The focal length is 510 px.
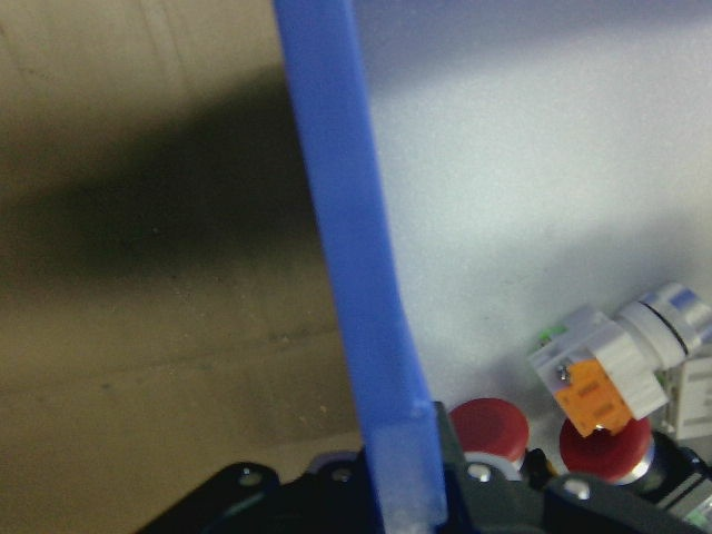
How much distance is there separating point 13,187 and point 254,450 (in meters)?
0.195

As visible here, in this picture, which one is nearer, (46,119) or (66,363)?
(46,119)

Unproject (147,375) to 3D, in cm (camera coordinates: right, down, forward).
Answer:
(-12.2, 6.2, 29.4)

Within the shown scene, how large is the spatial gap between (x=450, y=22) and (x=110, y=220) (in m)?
0.192

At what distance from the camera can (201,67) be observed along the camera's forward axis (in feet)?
0.809

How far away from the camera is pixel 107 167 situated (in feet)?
0.847

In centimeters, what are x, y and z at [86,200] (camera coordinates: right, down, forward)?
(-14.0, -3.4, 26.3)

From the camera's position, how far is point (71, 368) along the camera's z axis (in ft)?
0.953

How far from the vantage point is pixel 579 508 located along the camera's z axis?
9.8cm

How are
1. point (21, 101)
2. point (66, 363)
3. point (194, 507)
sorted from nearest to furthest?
point (194, 507)
point (21, 101)
point (66, 363)

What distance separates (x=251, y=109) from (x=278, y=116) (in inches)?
0.52

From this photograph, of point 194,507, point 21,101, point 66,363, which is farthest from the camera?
point 66,363

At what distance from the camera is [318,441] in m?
0.128

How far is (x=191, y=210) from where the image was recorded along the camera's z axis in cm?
26.7

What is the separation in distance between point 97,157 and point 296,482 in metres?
0.213

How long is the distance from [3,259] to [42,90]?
91mm

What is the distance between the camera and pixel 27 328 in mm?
282

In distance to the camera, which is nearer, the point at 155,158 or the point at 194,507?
the point at 194,507

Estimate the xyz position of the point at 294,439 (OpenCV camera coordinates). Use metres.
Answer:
(-0.040, 0.104, 0.312)

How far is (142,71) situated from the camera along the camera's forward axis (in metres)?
0.246

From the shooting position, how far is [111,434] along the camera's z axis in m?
0.305

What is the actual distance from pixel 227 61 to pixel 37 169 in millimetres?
110

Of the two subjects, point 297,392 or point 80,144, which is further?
point 297,392
